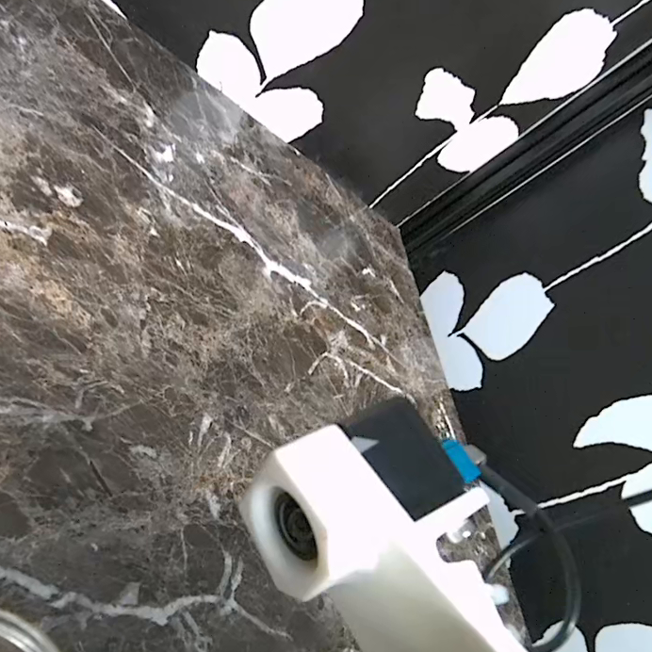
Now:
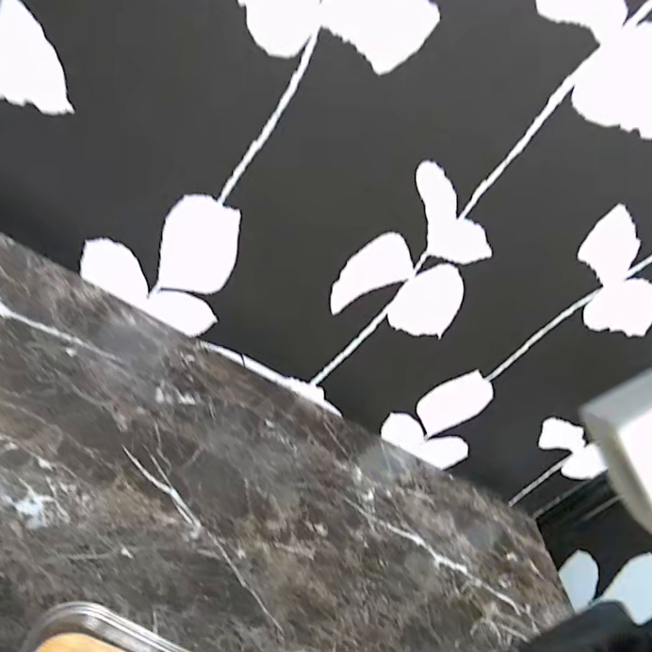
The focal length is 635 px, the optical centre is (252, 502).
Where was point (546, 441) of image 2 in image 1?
[426, 107]
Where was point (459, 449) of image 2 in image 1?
[311, 112]
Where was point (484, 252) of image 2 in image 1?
out of view
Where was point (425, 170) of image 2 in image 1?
out of view
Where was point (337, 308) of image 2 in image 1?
out of view
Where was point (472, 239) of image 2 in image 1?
out of view
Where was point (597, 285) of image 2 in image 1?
out of view
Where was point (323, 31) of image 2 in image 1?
out of view
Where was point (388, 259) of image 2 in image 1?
out of view
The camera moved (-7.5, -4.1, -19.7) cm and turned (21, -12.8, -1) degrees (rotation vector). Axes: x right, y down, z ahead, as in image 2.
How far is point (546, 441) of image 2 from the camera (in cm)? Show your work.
Match in image 1: (426, 107)
Lens distortion: small, but non-square pixels can throw off triangulation
Depth ≈ 83.6 cm
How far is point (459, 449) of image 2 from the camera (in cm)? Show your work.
Match in image 1: (311, 112)
Lens distortion: small, but non-square pixels can throw off triangulation
Depth ≈ 82.7 cm
